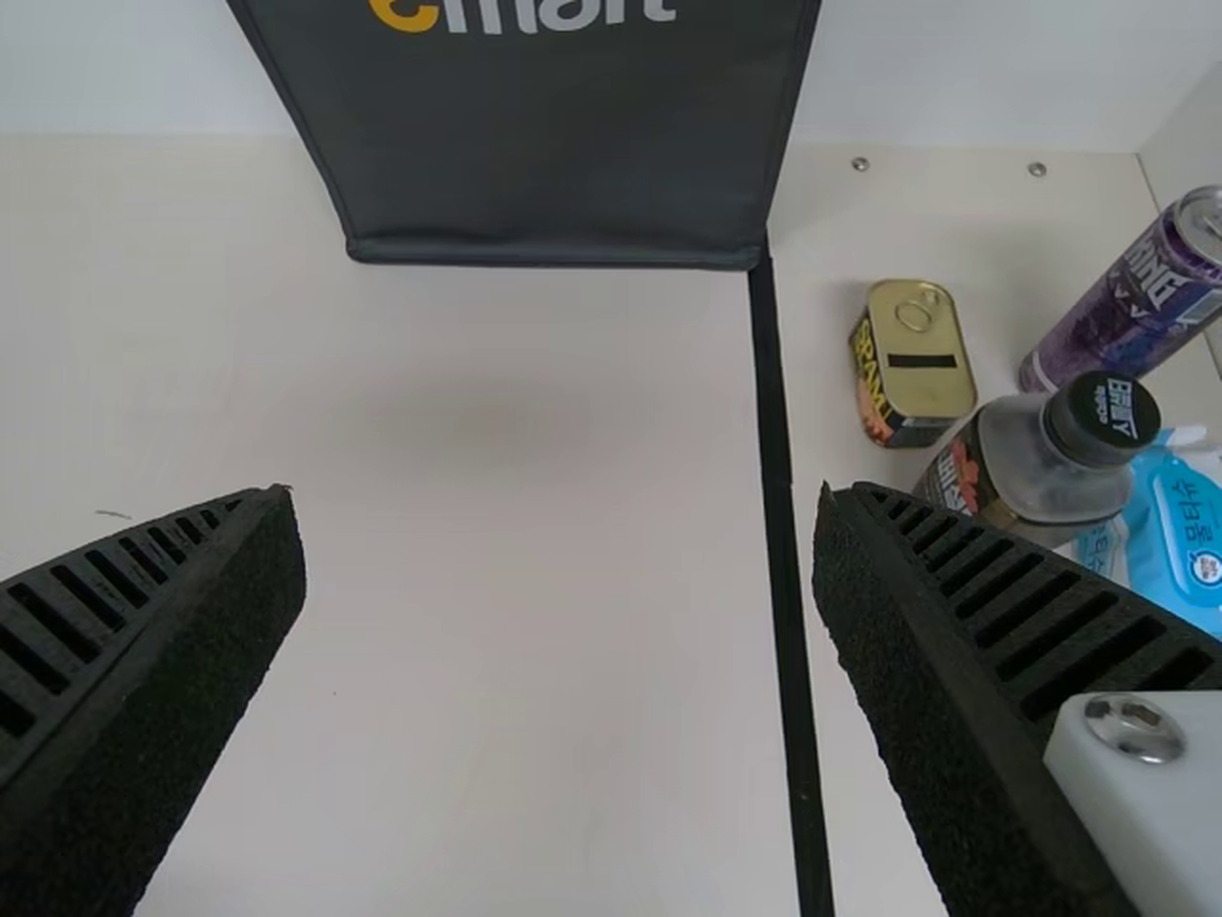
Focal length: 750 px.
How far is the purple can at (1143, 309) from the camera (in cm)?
40.7
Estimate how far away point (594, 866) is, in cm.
38.3
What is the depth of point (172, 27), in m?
0.513
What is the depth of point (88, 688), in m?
0.069
